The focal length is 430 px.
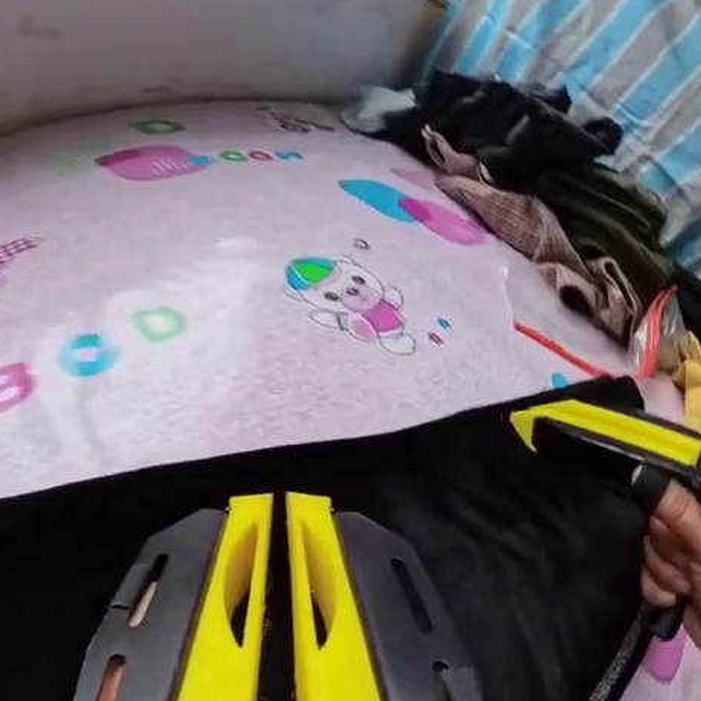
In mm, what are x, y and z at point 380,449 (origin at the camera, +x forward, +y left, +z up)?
(264, -19, -60)

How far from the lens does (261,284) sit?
389mm

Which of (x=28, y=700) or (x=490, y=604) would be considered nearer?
(x=28, y=700)

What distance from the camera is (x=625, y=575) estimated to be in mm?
275

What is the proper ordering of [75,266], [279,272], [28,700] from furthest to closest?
1. [279,272]
2. [75,266]
3. [28,700]

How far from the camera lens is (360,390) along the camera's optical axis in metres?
0.329

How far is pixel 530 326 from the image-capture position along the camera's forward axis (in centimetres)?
52.5

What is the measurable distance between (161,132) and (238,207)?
12.00 inches

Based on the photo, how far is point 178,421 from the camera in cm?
25.3

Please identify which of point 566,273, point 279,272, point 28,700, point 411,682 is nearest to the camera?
point 411,682

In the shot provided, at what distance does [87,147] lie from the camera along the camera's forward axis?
0.548 meters

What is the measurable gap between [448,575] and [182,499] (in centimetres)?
15.7

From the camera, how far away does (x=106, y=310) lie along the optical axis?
0.308m

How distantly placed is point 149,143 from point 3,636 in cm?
67.3

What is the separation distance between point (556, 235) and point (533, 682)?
2.043 ft

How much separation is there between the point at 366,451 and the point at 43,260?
1.087 feet

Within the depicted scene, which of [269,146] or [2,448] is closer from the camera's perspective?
[2,448]

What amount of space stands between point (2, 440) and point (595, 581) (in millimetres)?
417

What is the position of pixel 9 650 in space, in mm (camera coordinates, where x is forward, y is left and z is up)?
(111, 146, -118)

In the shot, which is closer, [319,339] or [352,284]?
[319,339]

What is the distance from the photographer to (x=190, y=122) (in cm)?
71.6

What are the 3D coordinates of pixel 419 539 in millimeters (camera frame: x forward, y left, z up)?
(233, -43, -106)

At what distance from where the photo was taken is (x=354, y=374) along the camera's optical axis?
34.1 cm
